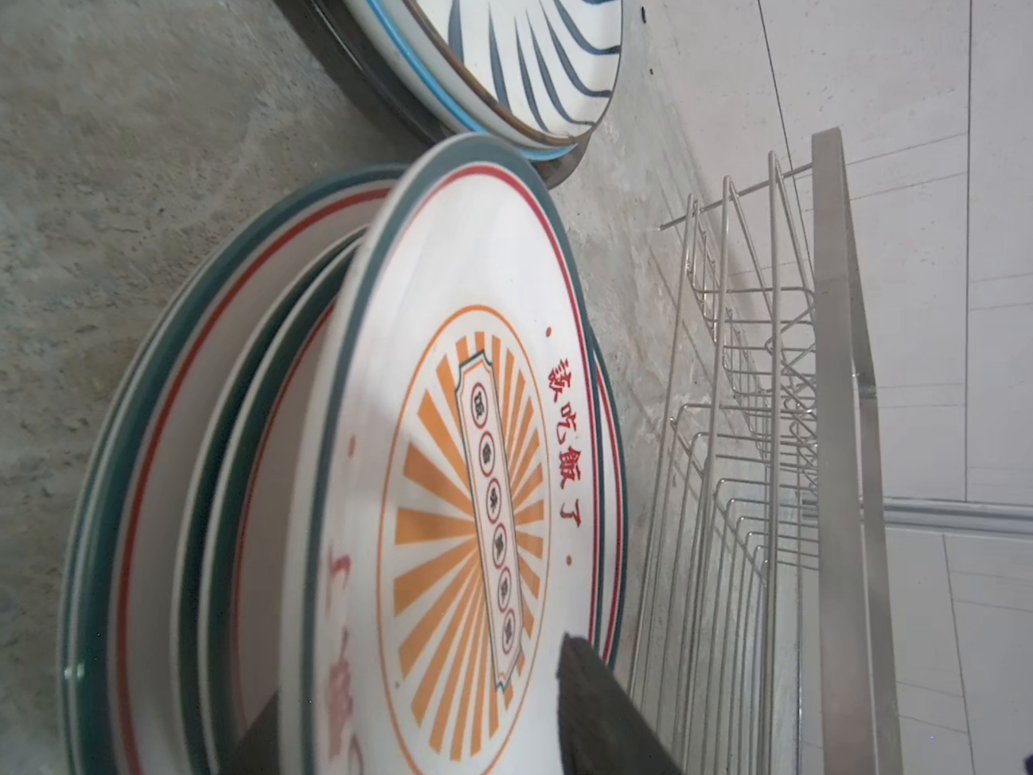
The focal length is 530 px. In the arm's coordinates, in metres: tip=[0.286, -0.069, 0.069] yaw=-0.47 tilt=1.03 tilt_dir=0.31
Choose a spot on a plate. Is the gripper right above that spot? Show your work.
Plate: pixel (444, 525)
Going straight down, the gripper lands at: (381, 650)
Offset right in the image ~ 0.024 m
Offset up in the image ~ 0.020 m
Image right, in the arm's axes = (cos(yaw), sin(yaw)) = (cos(-0.47), sin(-0.47)) = (0.892, -0.453)
Image up, in the arm's axes = (-sin(yaw), cos(yaw)) = (0.453, 0.892)
Move = offset right * image right + offset up * image up = 0.024 * (0.892, -0.453) + 0.020 * (0.453, 0.892) = (0.030, 0.007) m
Goal = tip + move = (0.286, -0.069) + (0.030, 0.007) = (0.316, -0.062) m
Length of the move = sqrt(0.030**2 + 0.007**2) = 0.031 m
Lined up (within 0.02 m)? 0.031 >= 0.02, so no
